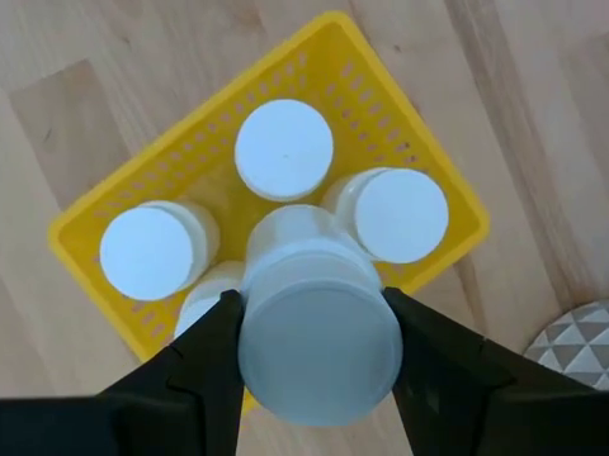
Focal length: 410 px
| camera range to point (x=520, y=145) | 233 mm |
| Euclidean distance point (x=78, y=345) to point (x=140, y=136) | 121 mm |
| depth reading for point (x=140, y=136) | 213 mm |
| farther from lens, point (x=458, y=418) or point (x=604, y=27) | point (x=604, y=27) |
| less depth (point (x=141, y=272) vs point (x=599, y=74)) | point (x=141, y=272) |
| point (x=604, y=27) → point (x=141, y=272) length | 266 mm |
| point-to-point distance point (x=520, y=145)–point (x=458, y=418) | 203 mm |
